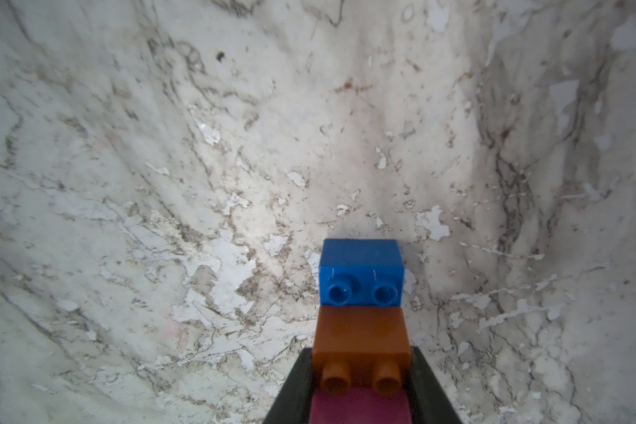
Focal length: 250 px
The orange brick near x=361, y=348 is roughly 2.9 centimeters across.
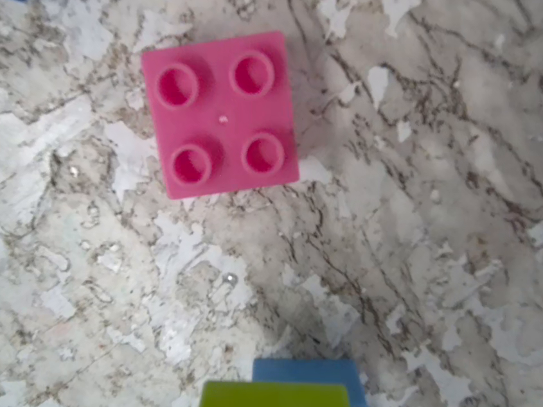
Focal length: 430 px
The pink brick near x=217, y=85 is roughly 3.0 centimeters across.
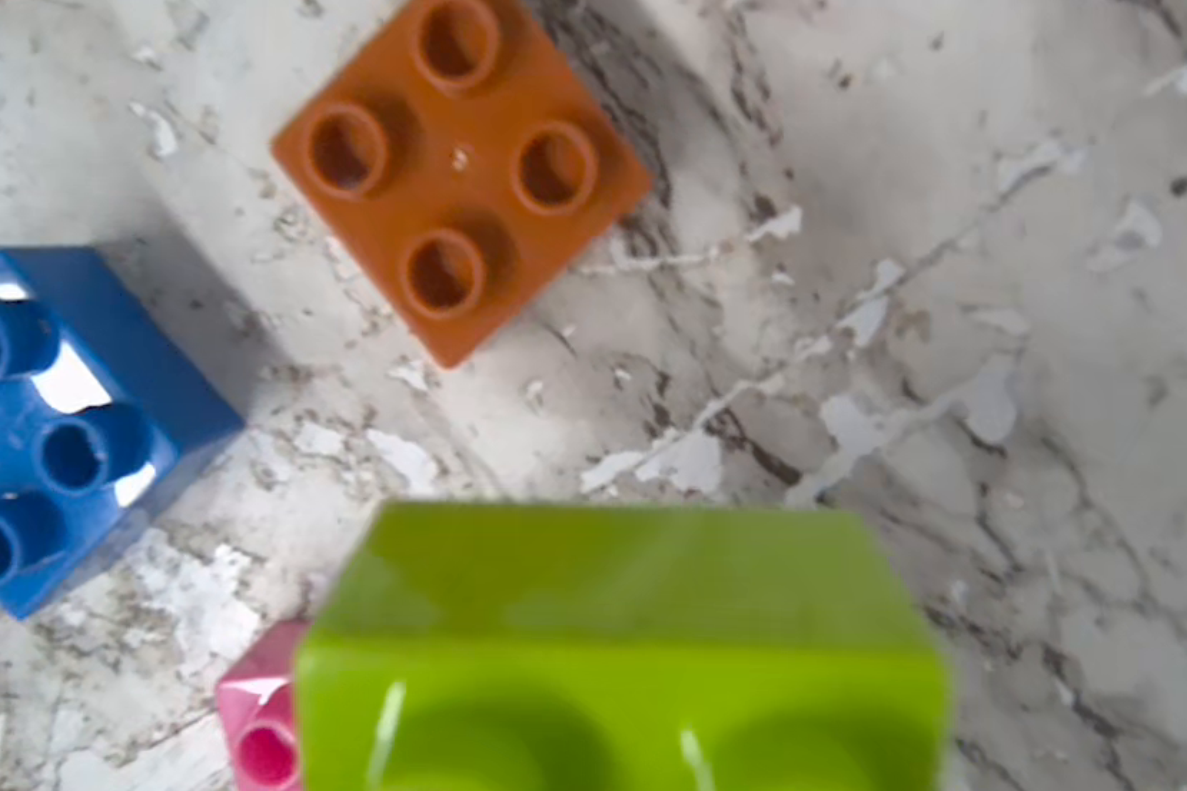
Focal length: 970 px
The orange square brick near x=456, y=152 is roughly 3.1 centimeters across.
